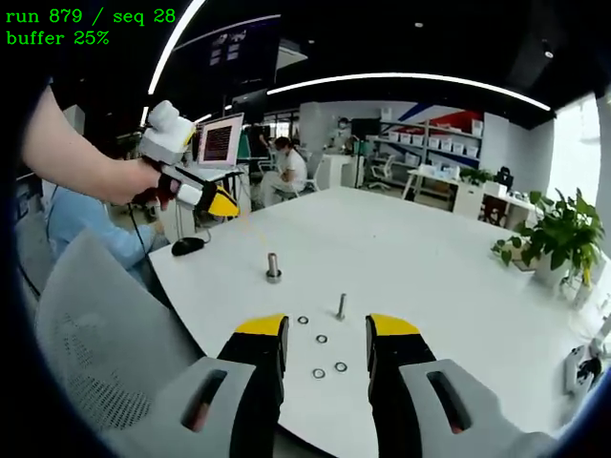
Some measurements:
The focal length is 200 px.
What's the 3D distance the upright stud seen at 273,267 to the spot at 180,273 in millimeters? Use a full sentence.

The distance of the upright stud seen at 273,267 from the spot at 180,273 is about 255 mm.

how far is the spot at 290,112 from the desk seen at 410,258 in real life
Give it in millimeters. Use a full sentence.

The vector from the desk seen at 410,258 to the spot at 290,112 has a length of 6873 mm.

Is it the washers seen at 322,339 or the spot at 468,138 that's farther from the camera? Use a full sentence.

Between the spot at 468,138 and the washers seen at 322,339, the one that lies farther from the camera is the spot at 468,138.

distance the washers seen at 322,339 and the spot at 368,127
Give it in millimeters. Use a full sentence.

The real-world distance between the washers seen at 322,339 and the spot at 368,127 is approximately 4237 mm.

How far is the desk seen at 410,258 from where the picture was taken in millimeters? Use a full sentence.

The z-distance from the camera to the desk seen at 410,258 is 541 mm.

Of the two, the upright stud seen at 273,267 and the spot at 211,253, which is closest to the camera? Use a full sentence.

Between the upright stud seen at 273,267 and the spot at 211,253, the one closer to the camera is the upright stud seen at 273,267.

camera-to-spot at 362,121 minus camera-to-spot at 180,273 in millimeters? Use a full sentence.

Compared with the spot at 180,273, the spot at 362,121 is farther from the lens by 3361 mm.

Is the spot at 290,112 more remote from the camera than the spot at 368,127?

yes

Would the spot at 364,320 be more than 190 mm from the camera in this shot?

yes

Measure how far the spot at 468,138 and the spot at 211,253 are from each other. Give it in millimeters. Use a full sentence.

From the spot at 468,138 to the spot at 211,253 it is 5572 mm.

